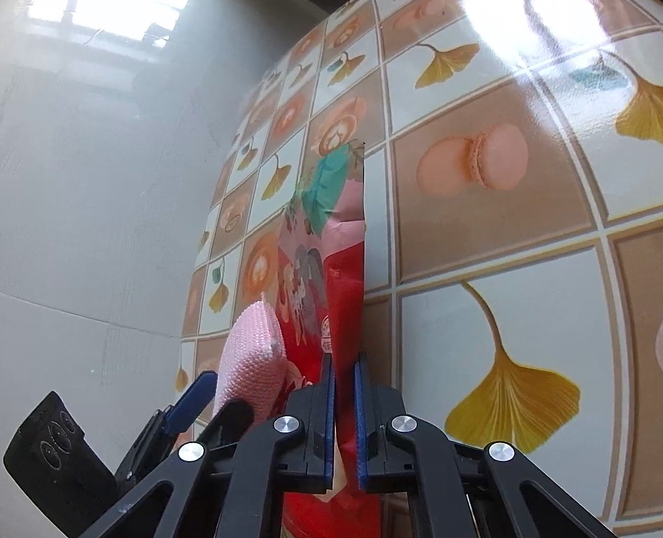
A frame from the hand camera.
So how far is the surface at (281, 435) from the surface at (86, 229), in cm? 48.9
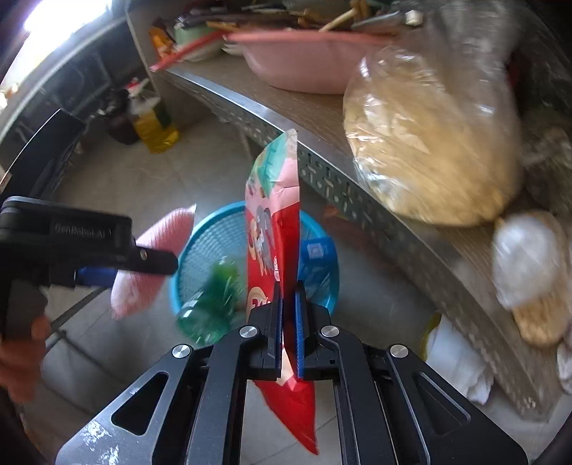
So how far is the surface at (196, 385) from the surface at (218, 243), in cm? 34.6
